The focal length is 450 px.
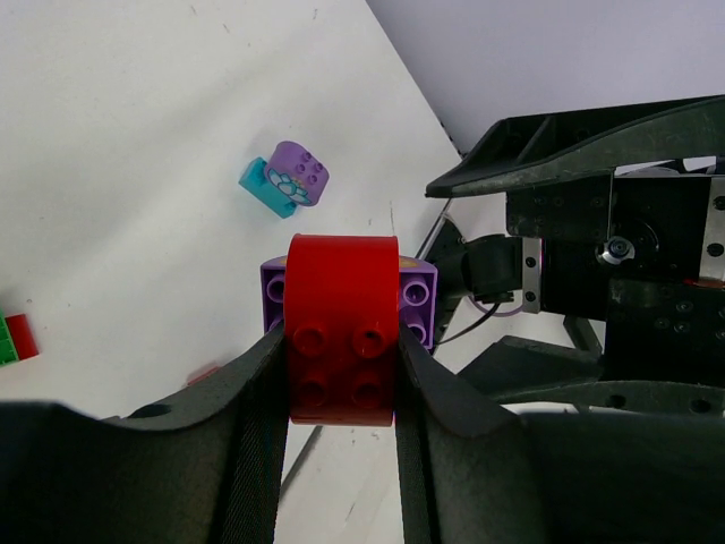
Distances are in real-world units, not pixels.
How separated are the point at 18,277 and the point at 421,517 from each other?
14.40 inches

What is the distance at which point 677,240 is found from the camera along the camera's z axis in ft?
0.638

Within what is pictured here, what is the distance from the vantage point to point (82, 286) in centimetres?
35.1

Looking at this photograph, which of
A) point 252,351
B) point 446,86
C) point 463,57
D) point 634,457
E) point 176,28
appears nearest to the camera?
point 634,457

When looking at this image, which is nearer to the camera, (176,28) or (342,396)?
(342,396)

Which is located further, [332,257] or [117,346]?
[117,346]

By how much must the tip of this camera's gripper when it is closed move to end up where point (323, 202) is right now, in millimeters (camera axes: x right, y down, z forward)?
(-40, -106, 391)

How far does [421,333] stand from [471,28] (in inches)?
25.92

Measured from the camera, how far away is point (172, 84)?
1.408 feet

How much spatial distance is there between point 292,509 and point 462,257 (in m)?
0.365

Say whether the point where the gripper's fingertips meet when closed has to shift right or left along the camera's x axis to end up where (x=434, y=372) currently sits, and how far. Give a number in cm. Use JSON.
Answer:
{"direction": "right", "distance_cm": 2.2}

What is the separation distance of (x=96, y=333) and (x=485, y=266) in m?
0.424

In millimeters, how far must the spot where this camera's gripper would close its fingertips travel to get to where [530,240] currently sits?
132

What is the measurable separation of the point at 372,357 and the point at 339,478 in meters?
0.421

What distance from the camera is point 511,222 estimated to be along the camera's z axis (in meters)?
0.230

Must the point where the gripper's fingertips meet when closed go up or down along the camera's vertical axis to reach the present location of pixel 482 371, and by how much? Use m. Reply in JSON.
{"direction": "down", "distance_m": 0.027}

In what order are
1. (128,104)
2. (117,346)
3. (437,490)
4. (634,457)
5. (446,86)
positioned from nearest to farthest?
(634,457), (437,490), (117,346), (128,104), (446,86)

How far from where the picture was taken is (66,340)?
338 millimetres

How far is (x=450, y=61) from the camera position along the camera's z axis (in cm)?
70.7

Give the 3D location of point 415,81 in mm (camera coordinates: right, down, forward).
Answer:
(93, -331, 755)

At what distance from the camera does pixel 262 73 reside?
506mm

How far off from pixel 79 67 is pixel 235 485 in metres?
0.426

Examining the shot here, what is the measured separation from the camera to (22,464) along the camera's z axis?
0.111 feet

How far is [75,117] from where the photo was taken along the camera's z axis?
1.201ft

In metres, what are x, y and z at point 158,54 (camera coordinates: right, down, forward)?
(-0.196, -0.212, 0.423)

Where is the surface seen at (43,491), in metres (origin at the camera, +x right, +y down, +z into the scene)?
(-0.026, 0.018, 0.036)

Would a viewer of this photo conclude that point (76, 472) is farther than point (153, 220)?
No
